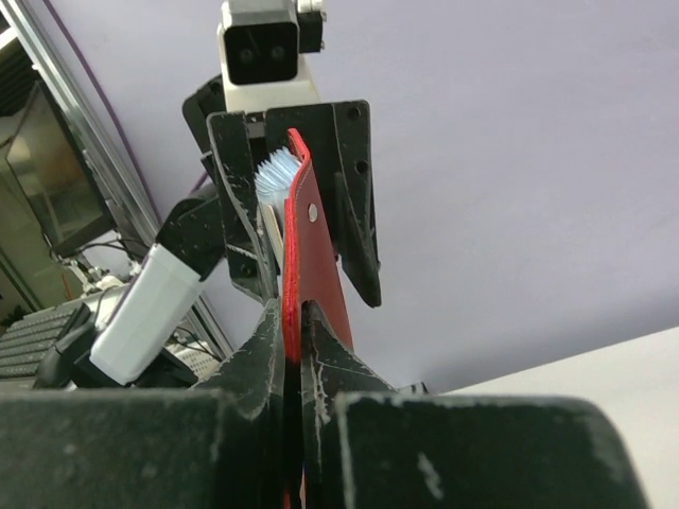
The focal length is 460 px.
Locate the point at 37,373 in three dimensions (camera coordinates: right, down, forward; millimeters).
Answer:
(-393, 156, 561)

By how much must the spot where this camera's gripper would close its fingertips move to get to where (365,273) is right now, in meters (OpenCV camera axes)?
(0.027, -0.008, 0.088)

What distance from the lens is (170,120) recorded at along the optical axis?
0.689 m

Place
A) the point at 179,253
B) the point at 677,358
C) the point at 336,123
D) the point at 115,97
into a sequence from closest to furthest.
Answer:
1. the point at 336,123
2. the point at 179,253
3. the point at 677,358
4. the point at 115,97

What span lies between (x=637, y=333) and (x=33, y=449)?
849mm

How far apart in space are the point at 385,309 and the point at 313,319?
657 millimetres

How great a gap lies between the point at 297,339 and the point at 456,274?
2.141ft

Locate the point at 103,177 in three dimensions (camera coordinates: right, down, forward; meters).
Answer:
(-0.379, -0.124, 0.705)

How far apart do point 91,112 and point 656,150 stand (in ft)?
2.644

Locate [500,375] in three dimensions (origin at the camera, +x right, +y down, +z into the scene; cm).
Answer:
(26.6, 20.3, 78.8)

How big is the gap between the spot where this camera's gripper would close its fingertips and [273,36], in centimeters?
17.4

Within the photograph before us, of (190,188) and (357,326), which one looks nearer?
(190,188)

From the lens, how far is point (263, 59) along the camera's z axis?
0.263 meters

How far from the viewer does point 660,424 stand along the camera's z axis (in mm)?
558

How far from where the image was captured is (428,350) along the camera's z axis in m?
0.788

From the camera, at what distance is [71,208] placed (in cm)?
64.1

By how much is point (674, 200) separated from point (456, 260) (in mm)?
291

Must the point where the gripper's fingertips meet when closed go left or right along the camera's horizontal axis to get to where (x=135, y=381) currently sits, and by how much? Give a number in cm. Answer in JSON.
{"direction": "left", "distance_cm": 20.2}

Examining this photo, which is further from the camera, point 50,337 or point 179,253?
point 50,337

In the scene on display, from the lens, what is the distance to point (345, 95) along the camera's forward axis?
2.131 feet

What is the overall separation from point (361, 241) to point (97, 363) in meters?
0.345

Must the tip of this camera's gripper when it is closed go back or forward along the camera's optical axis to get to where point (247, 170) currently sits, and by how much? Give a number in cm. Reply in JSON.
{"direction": "forward", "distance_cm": 9.7}

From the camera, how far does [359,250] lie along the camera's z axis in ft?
0.797

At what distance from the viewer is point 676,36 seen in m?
0.584

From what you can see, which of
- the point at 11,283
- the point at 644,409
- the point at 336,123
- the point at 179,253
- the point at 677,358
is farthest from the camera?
the point at 11,283

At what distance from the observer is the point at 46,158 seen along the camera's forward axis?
626 millimetres

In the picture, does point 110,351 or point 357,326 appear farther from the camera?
point 357,326
